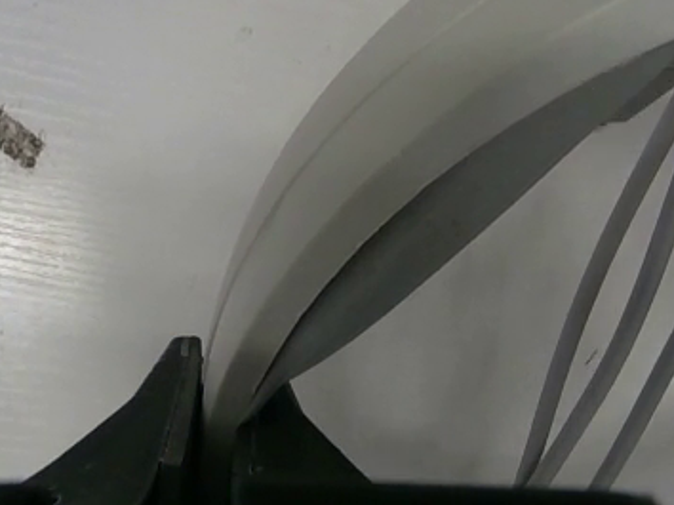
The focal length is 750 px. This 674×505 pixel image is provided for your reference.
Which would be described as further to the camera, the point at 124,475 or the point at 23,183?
the point at 23,183

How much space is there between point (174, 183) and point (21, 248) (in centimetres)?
4.8

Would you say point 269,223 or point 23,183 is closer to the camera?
point 269,223

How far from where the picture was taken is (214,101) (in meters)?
0.22

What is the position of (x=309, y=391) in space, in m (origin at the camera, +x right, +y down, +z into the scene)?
(-0.009, 0.044, 0.234)

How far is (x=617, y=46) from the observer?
3.07 inches

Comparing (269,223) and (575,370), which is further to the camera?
(575,370)

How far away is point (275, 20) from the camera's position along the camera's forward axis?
9.00 inches

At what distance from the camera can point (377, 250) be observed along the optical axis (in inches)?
3.76

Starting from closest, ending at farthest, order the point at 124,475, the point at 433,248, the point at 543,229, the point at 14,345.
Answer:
the point at 124,475 < the point at 433,248 < the point at 14,345 < the point at 543,229

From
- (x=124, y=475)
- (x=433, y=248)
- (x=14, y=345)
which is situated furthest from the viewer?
(x=14, y=345)

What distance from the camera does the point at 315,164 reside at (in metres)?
0.09

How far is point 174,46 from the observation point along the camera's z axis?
22.0 cm

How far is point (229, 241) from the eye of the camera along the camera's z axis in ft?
0.74

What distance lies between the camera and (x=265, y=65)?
228 mm

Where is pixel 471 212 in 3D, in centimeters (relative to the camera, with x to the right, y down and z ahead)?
(1.8, -0.5, 10.2)

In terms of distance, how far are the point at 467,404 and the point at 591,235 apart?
7.0cm

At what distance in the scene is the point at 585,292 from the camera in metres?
0.26

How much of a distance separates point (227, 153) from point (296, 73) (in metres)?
0.03

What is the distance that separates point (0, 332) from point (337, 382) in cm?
10.3

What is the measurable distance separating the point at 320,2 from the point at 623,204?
4.75 inches

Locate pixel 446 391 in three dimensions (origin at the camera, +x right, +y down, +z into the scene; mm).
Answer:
(35, 45, 246)

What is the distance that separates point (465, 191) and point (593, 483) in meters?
0.20
